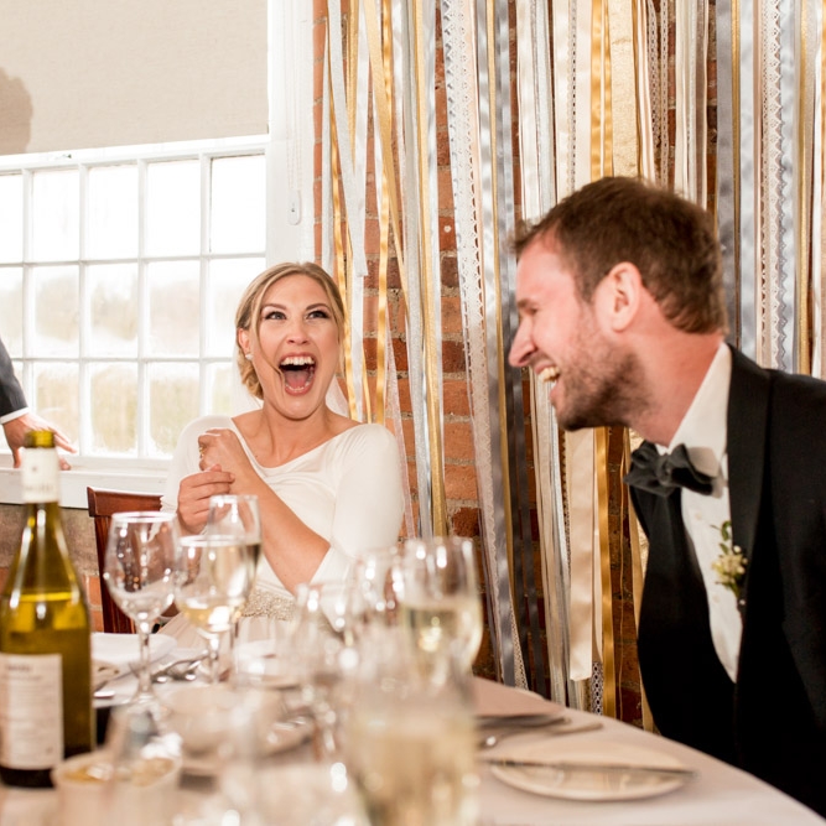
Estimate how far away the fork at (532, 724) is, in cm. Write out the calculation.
Opposite edges: (479, 743), (601, 722)
True size parallel to the image plane ≈ 12.0 cm
Size in pixels = √((601 - 479)² + (743 - 722)²) = 124 px
Focal length ≈ 1140 px
Depth = focal length · true size / size in pixels = 1140 · 12.0 / 124 = 110.3 cm
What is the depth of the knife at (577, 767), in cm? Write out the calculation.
Opposite edges: (487, 763), (691, 770)
True size parallel to the image plane ≈ 17.5 cm
Size in pixels = √((691 - 487)² + (770 - 763)²) = 204 px
Depth = focal length · true size / size in pixels = 1140 · 17.5 / 204 = 97.8 cm
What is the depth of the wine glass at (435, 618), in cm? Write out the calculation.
Opposite edges: (434, 537), (441, 680)
True size parallel to the image plane ≈ 13.3 cm
Size in pixels = √((441 - 434)² + (680 - 537)²) = 143 px
Depth = focal length · true size / size in pixels = 1140 · 13.3 / 143 = 106.0 cm
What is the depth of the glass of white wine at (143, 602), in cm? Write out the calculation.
Opposite edges: (149, 512), (134, 703)
True size parallel to the image plane ≈ 19.9 cm
Size in pixels = √((149 - 134)² + (703 - 512)²) = 192 px
Depth = focal length · true size / size in pixels = 1140 · 19.9 / 192 = 118.2 cm
